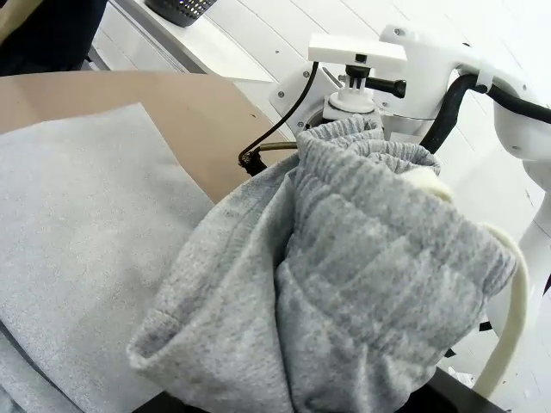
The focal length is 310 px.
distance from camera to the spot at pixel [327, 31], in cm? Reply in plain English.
From the lens, the spot at pixel [327, 31] is about 149.7cm away.

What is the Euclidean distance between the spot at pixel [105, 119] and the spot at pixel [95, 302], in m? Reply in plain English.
Going straight from the spot at pixel [105, 119] to the spot at pixel [95, 302] covers 0.212m.

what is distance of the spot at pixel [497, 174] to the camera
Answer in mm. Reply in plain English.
In camera coordinates, the spot at pixel [497, 174] has a depth of 1519mm.

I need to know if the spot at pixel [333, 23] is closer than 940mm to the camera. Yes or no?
No.

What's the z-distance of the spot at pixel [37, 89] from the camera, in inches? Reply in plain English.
The estimated depth of the spot at pixel [37, 89] from the camera is 9.5in.

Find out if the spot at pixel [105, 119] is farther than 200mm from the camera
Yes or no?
Yes.

